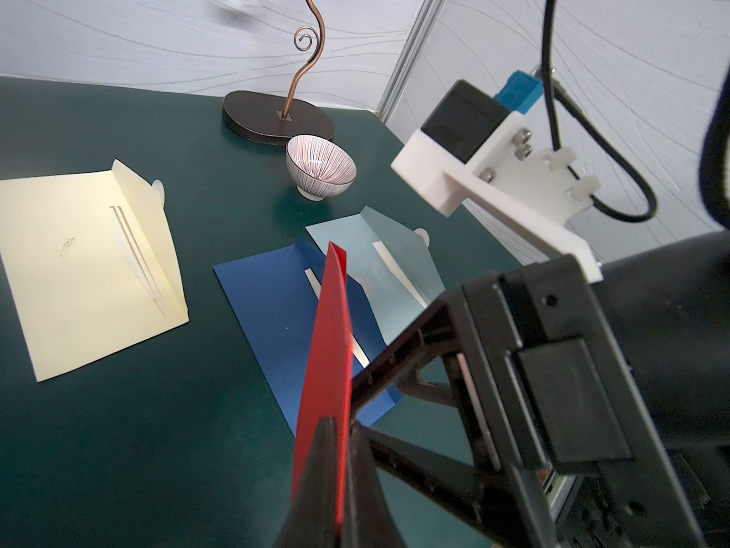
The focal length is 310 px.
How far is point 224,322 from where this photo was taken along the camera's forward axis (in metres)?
0.301

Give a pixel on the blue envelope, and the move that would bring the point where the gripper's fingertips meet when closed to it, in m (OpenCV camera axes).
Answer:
(268, 303), offset (-0.100, -0.018, 0.237)

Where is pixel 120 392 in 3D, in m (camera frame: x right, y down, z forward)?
(-0.194, 0.087, 0.230)

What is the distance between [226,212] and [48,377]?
23.4 centimetres

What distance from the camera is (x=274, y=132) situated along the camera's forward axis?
0.515m

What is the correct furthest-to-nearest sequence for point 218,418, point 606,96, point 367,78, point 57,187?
1. point 367,78
2. point 606,96
3. point 57,187
4. point 218,418

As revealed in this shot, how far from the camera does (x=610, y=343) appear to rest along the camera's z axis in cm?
7.7

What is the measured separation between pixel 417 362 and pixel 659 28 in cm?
64.4

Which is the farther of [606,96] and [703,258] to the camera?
[606,96]

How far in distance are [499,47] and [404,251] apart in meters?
0.469

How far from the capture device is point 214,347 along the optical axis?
11.10 inches

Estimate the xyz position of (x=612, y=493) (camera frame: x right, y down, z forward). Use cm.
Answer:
(5.5, 4.6, 7.4)

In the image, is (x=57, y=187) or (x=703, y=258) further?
(x=57, y=187)

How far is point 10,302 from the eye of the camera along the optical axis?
0.751ft

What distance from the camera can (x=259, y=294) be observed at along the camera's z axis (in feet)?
1.100

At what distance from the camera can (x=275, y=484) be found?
0.243 meters

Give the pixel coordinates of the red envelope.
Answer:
(327, 332)

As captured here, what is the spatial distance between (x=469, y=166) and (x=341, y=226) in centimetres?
35.4

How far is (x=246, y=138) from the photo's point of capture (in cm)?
49.6
